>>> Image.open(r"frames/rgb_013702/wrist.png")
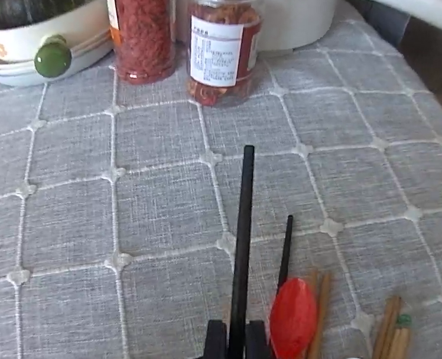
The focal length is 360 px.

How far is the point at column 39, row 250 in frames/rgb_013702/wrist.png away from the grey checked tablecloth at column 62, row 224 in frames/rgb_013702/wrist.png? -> 25 mm
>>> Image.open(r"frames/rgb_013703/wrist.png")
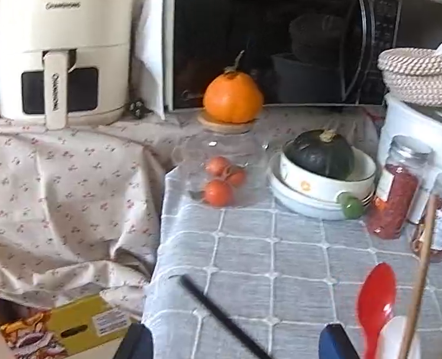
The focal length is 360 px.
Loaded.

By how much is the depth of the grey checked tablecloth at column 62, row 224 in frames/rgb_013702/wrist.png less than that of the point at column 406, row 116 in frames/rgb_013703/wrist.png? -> 231 mm
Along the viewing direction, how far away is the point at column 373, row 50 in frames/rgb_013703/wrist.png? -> 624 mm
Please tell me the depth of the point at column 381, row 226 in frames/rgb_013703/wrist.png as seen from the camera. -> 488 mm
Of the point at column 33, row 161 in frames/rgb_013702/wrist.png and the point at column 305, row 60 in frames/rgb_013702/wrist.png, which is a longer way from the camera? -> The point at column 305, row 60 in frames/rgb_013702/wrist.png
